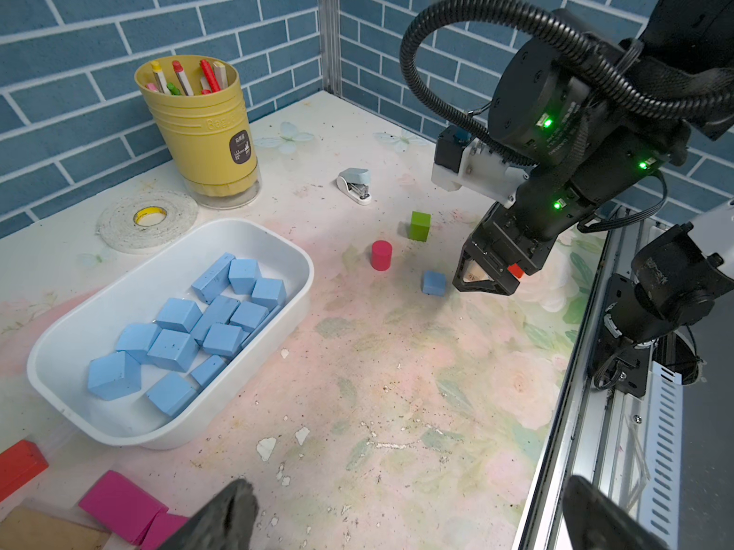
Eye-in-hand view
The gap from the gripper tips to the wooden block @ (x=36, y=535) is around 35.2 cm.
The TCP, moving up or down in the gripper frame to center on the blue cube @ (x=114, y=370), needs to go 10.3 cm down.
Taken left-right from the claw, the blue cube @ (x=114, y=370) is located 28.0 cm left.
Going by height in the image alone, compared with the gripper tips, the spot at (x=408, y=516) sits lower.
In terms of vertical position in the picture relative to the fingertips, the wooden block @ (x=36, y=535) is further down.
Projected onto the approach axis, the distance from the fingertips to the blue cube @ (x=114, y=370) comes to 18.0 cm.
